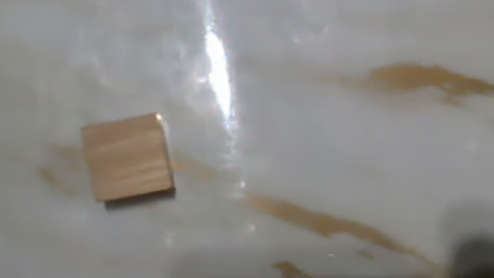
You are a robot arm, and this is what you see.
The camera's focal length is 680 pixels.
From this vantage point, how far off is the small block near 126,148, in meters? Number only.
0.257
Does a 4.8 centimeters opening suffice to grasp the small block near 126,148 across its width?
yes
